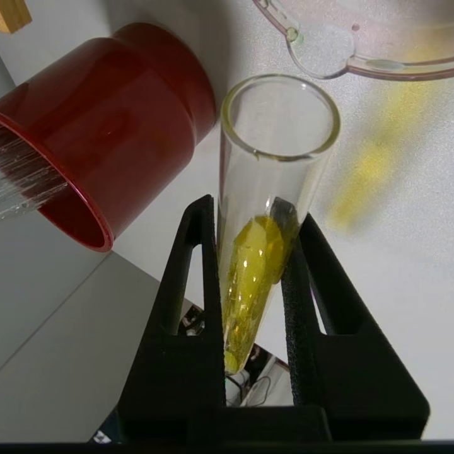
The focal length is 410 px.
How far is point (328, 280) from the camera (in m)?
0.097
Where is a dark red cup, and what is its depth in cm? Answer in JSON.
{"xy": [111, 112], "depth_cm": 16.7}
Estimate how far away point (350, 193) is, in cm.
20.0
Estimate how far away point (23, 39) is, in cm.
29.2
